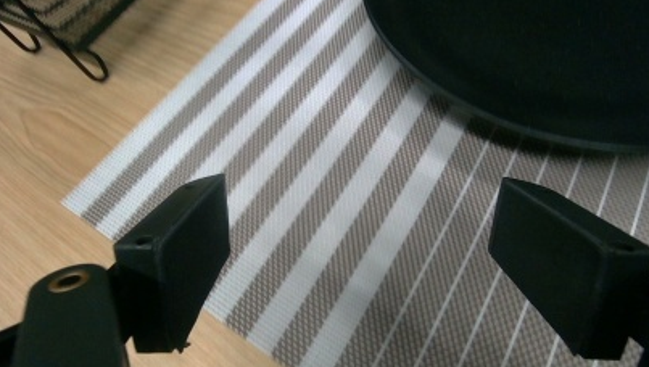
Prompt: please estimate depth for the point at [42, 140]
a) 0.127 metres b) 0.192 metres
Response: b) 0.192 metres

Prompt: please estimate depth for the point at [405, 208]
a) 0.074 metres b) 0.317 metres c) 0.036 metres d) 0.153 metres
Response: d) 0.153 metres

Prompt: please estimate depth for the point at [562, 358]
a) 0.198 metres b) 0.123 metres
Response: b) 0.123 metres

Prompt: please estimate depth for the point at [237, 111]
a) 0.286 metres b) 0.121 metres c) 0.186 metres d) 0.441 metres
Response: c) 0.186 metres

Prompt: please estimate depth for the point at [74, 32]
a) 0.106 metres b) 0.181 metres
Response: b) 0.181 metres

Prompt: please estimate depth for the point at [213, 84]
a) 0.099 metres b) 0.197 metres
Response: b) 0.197 metres

